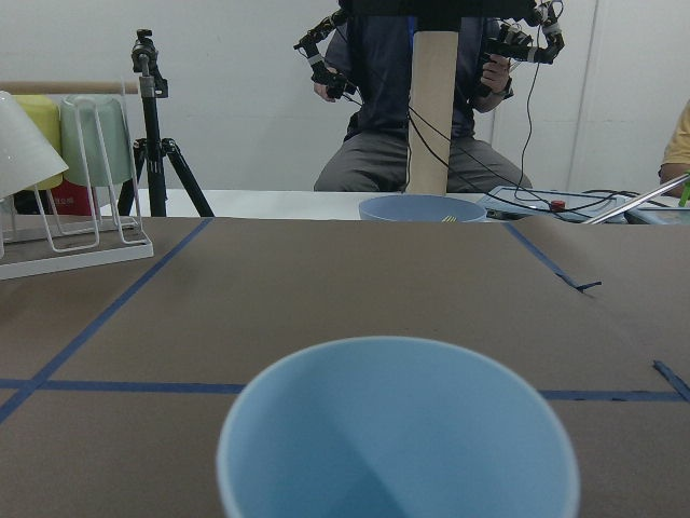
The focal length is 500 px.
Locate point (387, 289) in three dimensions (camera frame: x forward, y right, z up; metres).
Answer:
(0.458, 0.038, -0.025)

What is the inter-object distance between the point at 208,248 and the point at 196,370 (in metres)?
0.254

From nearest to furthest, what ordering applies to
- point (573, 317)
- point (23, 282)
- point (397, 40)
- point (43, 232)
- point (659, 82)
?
1. point (573, 317)
2. point (23, 282)
3. point (43, 232)
4. point (397, 40)
5. point (659, 82)

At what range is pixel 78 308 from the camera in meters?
0.414

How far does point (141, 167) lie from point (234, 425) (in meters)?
0.748

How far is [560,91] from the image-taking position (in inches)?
95.58

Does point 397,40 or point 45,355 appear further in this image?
point 397,40

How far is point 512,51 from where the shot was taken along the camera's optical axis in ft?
4.204

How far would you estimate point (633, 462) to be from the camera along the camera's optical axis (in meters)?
0.252

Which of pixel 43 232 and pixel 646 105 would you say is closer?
pixel 43 232

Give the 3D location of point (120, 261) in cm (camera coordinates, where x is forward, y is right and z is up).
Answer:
(51.7, -23.2, 0.0)

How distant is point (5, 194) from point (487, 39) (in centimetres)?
123.8

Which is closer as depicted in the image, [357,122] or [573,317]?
[573,317]

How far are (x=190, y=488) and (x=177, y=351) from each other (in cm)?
13.2

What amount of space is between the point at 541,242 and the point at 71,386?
1.660ft

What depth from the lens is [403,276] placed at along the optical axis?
0.487 meters

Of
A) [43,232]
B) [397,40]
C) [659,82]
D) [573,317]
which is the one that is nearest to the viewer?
[573,317]

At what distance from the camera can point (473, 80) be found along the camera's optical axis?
57.69 inches

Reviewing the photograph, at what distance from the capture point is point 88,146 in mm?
510

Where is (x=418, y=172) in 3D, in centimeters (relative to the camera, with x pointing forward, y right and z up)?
(124.9, 18.2, 22.3)

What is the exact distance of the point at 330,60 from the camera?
66.20 inches

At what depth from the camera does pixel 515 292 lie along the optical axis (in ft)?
1.488

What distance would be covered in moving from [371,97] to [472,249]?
117.8cm
